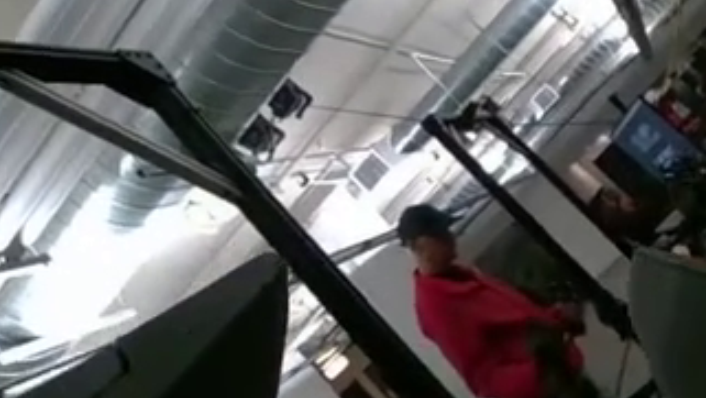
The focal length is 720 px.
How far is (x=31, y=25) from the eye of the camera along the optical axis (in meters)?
2.013

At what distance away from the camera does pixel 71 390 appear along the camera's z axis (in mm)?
69

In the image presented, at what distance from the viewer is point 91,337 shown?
13.304 ft

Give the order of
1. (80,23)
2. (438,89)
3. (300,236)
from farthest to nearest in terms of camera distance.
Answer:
(438,89) > (80,23) > (300,236)

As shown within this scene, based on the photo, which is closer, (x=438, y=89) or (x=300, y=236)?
(x=300, y=236)

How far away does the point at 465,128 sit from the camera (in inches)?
97.31

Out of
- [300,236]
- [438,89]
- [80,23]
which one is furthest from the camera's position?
[438,89]

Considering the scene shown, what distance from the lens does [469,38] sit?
5.163m

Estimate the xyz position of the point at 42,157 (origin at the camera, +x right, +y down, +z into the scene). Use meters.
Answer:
(-1.082, -0.149, 2.569)

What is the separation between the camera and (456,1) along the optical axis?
15.220 feet

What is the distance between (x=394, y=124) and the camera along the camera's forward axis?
5365 mm

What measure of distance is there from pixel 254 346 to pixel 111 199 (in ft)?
10.389

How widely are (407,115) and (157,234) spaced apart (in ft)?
7.894

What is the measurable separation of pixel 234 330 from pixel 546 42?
5475 mm

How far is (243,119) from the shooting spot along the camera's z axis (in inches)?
125.96

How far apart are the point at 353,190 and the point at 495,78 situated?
4.522 ft

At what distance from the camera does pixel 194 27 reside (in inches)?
102.18

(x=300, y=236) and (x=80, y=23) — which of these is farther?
(x=80, y=23)

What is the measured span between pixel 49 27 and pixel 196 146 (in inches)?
52.83

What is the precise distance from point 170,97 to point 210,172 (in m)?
0.120

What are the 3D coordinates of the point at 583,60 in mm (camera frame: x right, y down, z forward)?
(1739, -1042, 5225)

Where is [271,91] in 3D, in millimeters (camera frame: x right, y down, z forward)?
(-357, -482, 3194)
